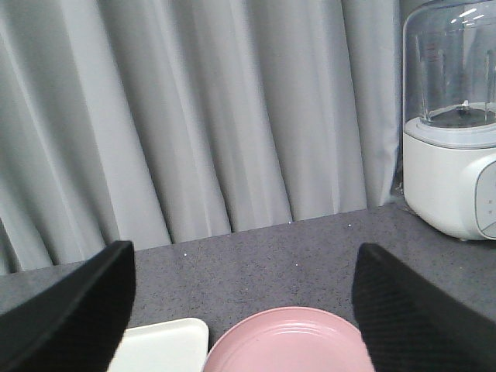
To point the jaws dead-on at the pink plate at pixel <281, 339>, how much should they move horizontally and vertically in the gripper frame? right 4.5 centimetres / down 29.9 centimetres
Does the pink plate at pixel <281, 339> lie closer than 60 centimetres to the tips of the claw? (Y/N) Y
